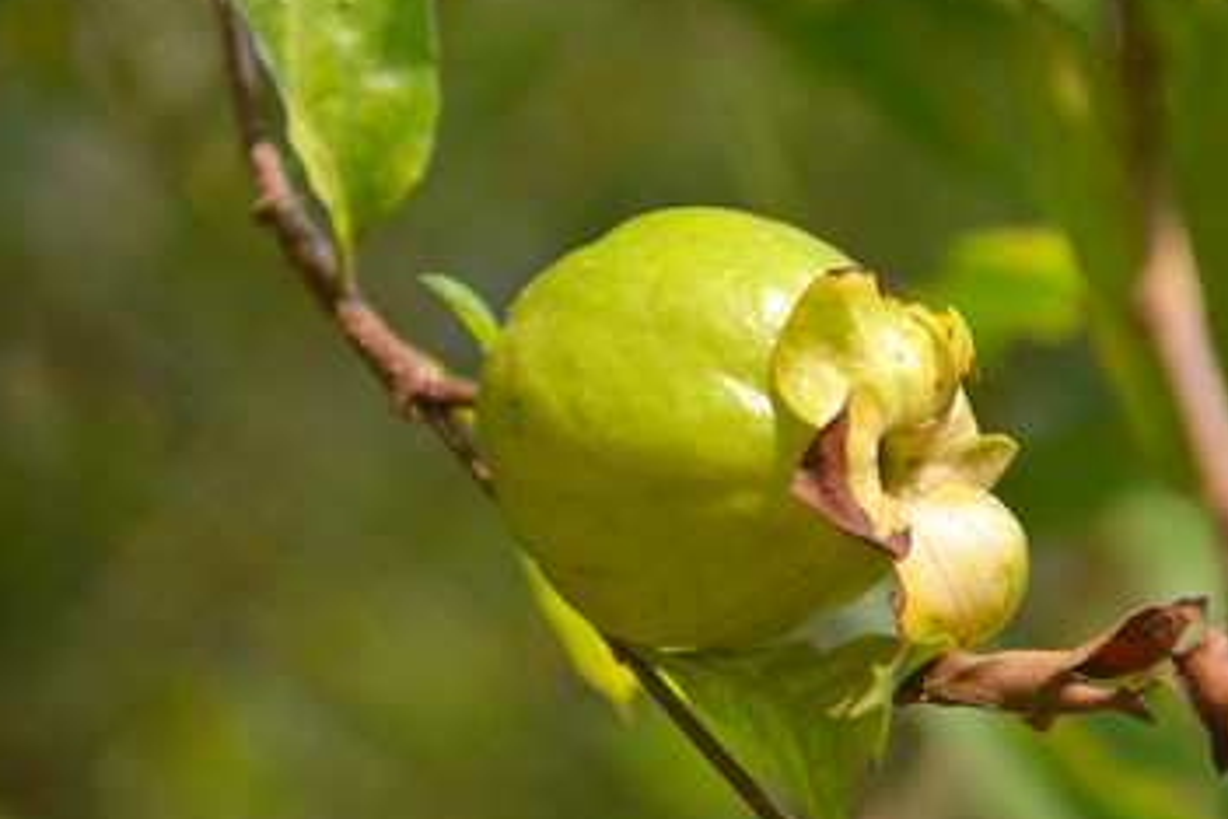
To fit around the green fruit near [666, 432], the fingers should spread 41 mm.
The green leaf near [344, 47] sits 351 mm from the camera.
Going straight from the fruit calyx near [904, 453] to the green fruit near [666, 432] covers 24 mm.
